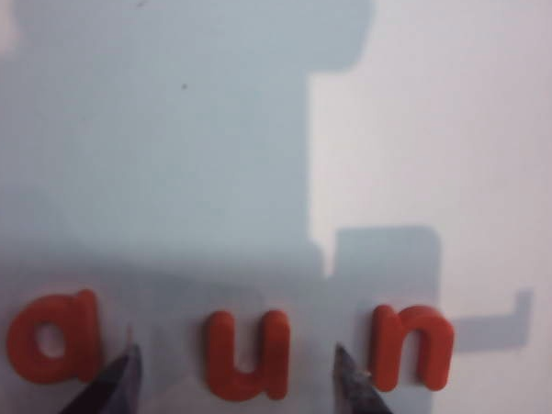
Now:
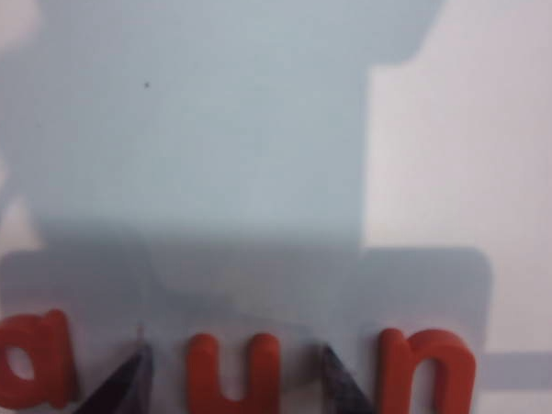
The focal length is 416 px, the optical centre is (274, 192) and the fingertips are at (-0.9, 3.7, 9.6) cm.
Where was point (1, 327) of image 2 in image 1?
[34, 305]
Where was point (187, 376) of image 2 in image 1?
[207, 351]
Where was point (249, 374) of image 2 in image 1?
[262, 349]
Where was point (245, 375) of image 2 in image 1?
[259, 350]
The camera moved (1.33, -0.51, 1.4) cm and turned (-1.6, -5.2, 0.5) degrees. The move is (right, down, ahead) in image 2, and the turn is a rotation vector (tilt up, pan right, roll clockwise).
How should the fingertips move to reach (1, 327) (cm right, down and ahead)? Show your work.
Match in image 1: (34, 305)
Lens distortion: small
Corrected for the turn = (34, 305) rotated by (1.6, 5.2, -0.5) degrees = (84, 290)
Disparity in x = 84 - 1 = 83 px
Pixels from centre = 84 - 274 = -190 px
Depth = (focal length · move right - pixels from centre · move ahead) / disparity = (416 · 1.33 - (-190) · 1.4) / 83 = (553.28 - (-266)) / 83 = 819.28 / 83 = 9.9 cm
Right of the camera = (x - centre x) · depth / focal length = (1 - 274) · 9.9 / 416 = -6.5 cm
Down from the camera = (y - centre y) · depth / focal length = (327 - 192) · 9.9 / 416 = 3.2 cm
From the fingertips = (right, down, depth) - fingertips = (-6.5, 3.2, 9.9) - (-0.9, 3.7, 9.6) = (-5.6, -0.5, 0.3) cm
Would closing now pinch that exact spot? no
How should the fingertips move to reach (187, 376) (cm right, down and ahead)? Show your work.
Match in image 1: (207, 351)
Lens distortion: small
Corrected for the turn = (207, 351) rotated by (1.6, 5.2, -0.5) degrees = (247, 337)
Disparity in x = 247 - 187 = 60 px
Pixels from centre = 247 - 274 = -27 px
Depth = (focal length · move right - pixels from centre · move ahead) / disparity = (416 · 1.33 - (-27) · 1.4) / 60 = (553.28 - (-37.8)) / 60 = 591.08 / 60 = 9.9 cm
Right of the camera = (x - centre x) · depth / focal length = (187 - 274) · 9.9 / 416 = -2.1 cm
Down from the camera = (y - centre y) · depth / focal length = (376 - 192) · 9.9 / 416 = 4.4 cm
From the fingertips = (right, down, depth) - fingertips = (-2.1, 4.4, 9.9) - (-0.9, 3.7, 9.6) = (-1.2, 0.7, 0.3) cm
Would closing now pinch that exact spot? yes
